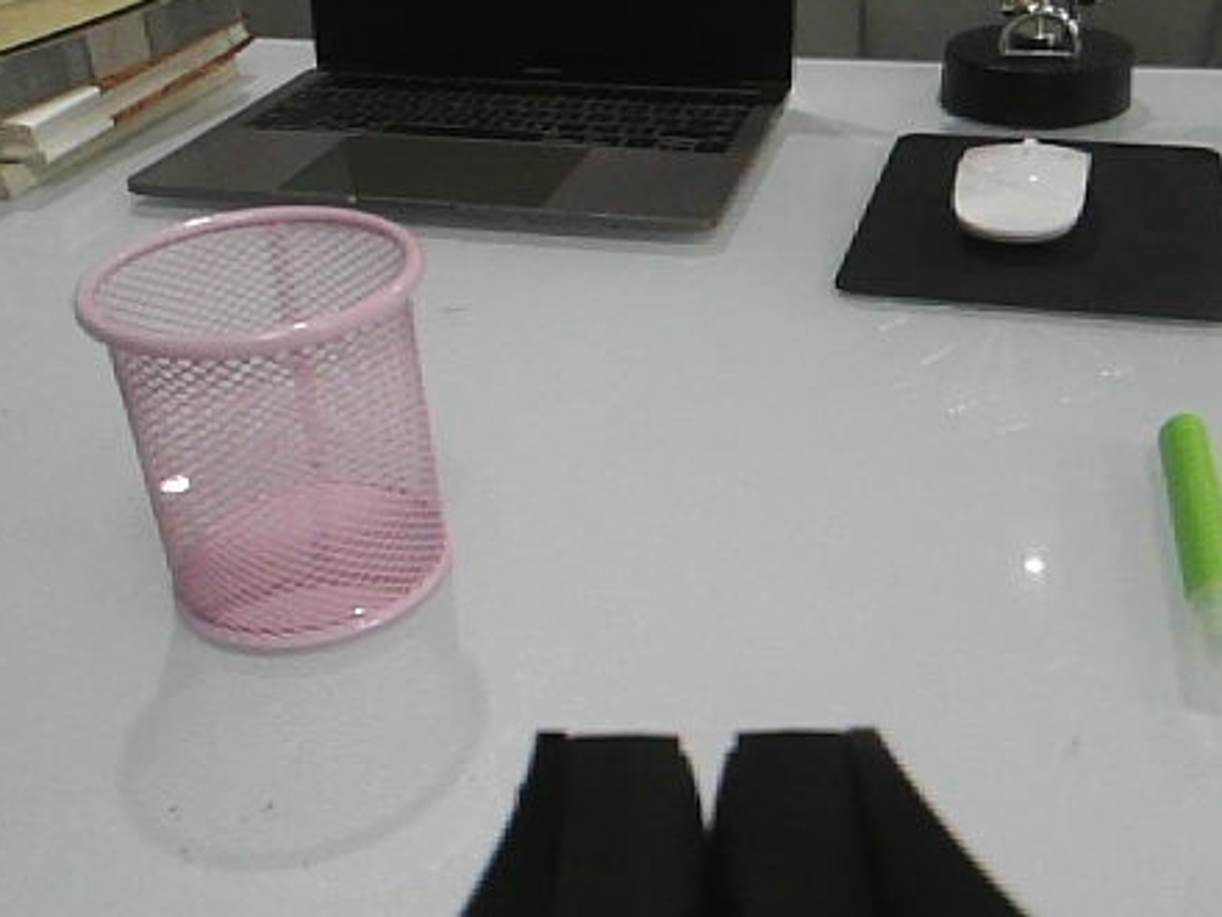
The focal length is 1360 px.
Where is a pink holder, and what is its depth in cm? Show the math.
Pixel: (204, 309)
Endpoints: (243, 213), (282, 645)
Apparent size = √((282 - 243)² + (645 - 213)²) = 434 px
Real size ≈ 12.7 cm
Depth = focal length · real size / apparent size = 1360 · 12.7 / 434 = 39.8 cm
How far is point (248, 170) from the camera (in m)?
0.70
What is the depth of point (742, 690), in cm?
36.7
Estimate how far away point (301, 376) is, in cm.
34.3
